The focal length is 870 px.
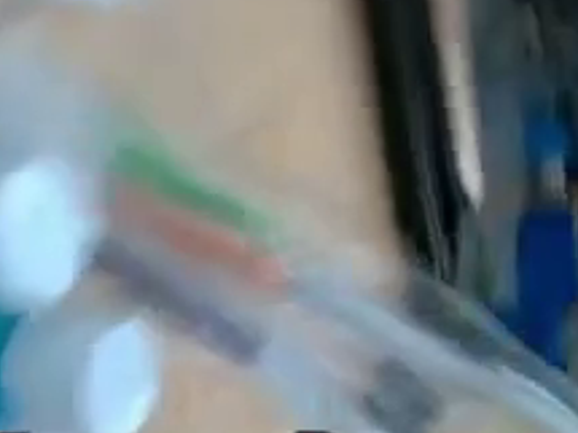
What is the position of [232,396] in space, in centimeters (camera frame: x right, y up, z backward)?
(-2.5, -7.9, -38.4)

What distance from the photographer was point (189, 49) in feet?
1.15

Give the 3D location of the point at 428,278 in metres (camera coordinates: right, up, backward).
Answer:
(0.084, -0.041, -0.586)

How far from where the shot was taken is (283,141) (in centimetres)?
42.9

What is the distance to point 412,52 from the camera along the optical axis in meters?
0.54

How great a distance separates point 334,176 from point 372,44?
0.09 metres

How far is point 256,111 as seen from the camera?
403mm

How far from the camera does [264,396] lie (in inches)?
16.29

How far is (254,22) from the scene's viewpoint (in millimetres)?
400

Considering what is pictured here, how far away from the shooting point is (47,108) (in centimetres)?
27.2

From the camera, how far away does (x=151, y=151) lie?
32.7 cm

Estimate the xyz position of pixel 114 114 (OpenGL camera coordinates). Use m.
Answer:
(-0.061, 0.036, -0.305)

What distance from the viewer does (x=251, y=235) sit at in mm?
402
